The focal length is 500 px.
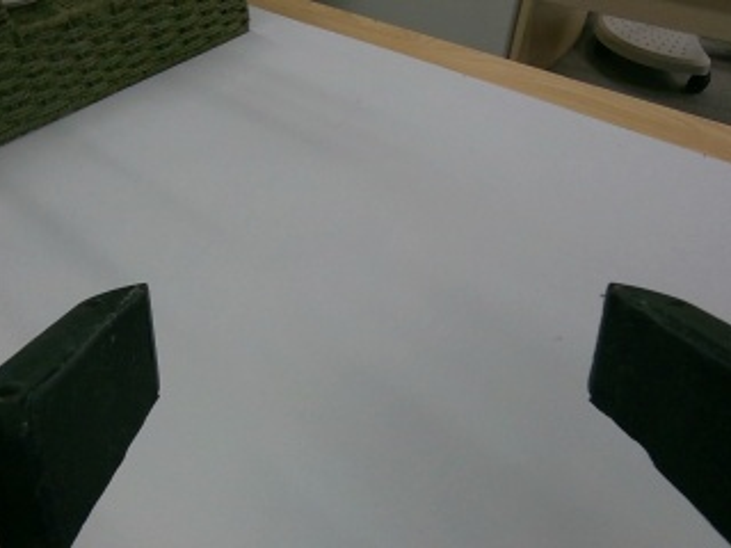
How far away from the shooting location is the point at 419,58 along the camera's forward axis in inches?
20.27

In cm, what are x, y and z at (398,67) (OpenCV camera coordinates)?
(3.0, -19.4, 46.8)

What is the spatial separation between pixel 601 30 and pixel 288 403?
182.6 cm

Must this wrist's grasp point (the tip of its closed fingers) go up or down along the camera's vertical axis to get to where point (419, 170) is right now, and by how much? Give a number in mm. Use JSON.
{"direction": "up", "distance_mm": 81}

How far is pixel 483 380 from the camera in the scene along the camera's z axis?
24.8 cm

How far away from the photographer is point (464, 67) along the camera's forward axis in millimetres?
503

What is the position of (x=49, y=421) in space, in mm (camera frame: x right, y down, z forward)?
(-41, 19, 60)

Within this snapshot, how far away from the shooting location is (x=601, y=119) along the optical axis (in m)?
0.439

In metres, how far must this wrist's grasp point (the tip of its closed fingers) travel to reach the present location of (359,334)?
0.153

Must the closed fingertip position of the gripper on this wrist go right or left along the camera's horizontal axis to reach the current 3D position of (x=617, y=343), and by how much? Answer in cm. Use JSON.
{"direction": "right", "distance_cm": 4.6}

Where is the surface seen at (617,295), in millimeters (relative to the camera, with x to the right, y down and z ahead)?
(45, 4, 93)

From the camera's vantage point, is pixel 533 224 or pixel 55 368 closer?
pixel 55 368

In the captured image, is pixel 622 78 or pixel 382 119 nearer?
pixel 382 119

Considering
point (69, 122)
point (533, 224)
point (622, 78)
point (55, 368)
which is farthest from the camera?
point (622, 78)

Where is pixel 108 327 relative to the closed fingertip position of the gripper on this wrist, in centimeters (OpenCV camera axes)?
(-4.1, 0.2, -3.7)

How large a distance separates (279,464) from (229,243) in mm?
146

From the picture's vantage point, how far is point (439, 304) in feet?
0.916

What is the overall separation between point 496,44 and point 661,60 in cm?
53.0

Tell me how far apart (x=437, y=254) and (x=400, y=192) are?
0.203ft

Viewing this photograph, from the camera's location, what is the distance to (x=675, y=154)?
1.239ft

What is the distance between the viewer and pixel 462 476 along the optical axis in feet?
0.708

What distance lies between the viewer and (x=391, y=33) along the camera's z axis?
0.563 meters

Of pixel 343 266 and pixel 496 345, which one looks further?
pixel 343 266

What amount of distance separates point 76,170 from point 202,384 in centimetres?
22.2

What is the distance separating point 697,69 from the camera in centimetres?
154.6

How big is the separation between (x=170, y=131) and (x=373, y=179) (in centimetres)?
17.6

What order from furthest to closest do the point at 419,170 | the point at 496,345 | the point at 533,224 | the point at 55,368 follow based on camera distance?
the point at 419,170 → the point at 533,224 → the point at 496,345 → the point at 55,368
